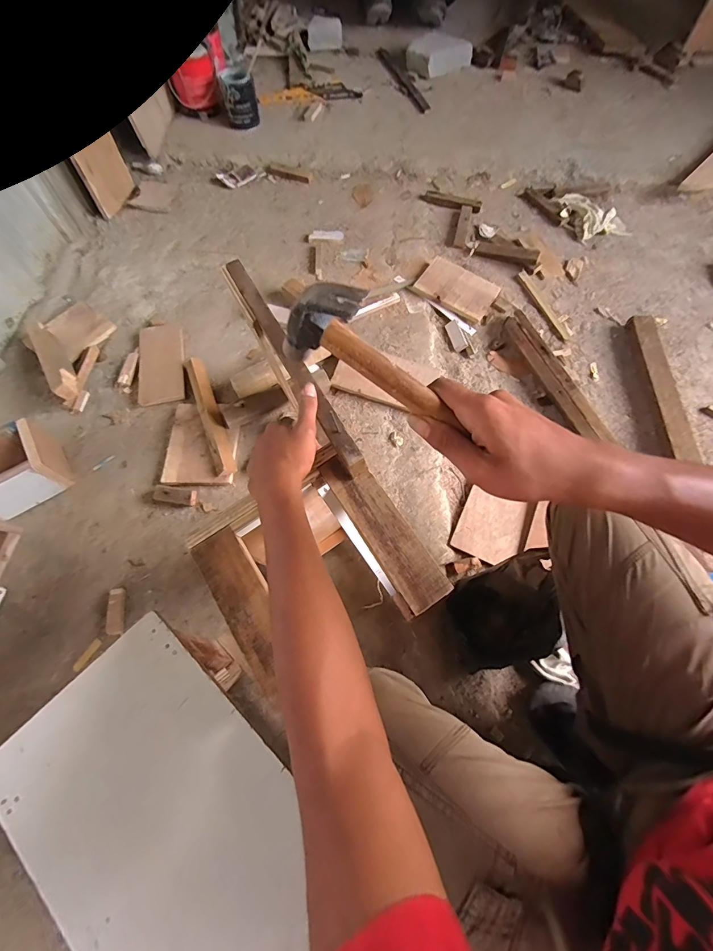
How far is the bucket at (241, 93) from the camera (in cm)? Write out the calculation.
Opposite edges: (231, 65), (247, 130)
Real span ≈ 21.6 cm
Span in the image = √((247 − 231)² + (130 − 65)²) = 67 px
Focal length ≈ 400 px
Distance from the camera = focal length × real span / span in the image = 400 × 21.6 / 67 = 129.0 cm
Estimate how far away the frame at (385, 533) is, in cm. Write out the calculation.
Opposite edges: (226, 623), (400, 512)
Real span ≈ 22.7 cm
Span in the image = √((400 − 226)² + (623 − 512)²) = 206 px
Distance from the camera = focal length × real span / span in the image = 400 × 22.7 / 206 = 44.1 cm
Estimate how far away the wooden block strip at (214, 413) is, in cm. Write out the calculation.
Opposite edges: (194, 358), (231, 482)
Real span ≈ 29.0 cm
Span in the image = √((231 − 194)² + (482 − 358)²) = 129 px
Distance from the camera = focal length × real span / span in the image = 400 × 29.0 / 129 = 89.9 cm
